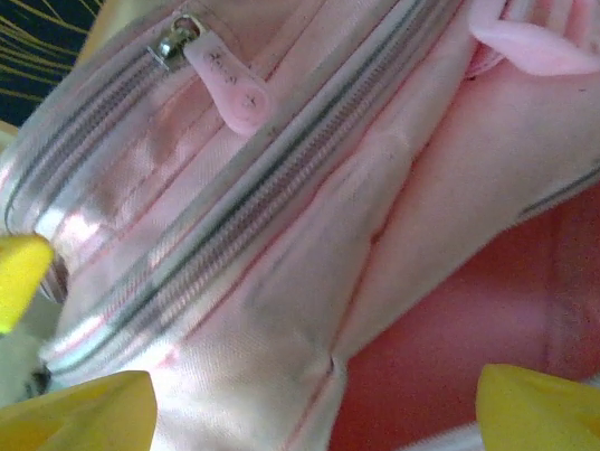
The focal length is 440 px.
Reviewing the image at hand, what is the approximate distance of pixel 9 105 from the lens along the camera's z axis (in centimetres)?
55.9

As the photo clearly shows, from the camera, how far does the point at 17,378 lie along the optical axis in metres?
0.64

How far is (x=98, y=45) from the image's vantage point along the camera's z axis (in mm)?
605

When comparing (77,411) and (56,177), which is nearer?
(77,411)

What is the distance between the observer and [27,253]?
0.16 metres

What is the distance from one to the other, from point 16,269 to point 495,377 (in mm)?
155

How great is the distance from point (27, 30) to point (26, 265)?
1.747 feet

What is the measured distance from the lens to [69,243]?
16.2 centimetres

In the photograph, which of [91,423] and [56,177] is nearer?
[91,423]

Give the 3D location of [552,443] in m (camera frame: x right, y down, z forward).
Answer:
(0.038, 0.033, 0.065)

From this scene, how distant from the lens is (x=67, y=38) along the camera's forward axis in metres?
0.58

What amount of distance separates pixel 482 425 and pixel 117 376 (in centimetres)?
7.5

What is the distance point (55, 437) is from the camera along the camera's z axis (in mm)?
66

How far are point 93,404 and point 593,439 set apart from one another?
7.8 cm

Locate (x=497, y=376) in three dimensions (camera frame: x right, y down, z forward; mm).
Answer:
(37, 29, 83)

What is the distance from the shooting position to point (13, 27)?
545 mm

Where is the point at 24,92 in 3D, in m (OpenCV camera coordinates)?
(-0.354, -0.171, 0.566)

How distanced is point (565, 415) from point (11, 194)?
0.559 ft

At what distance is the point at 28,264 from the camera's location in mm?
158
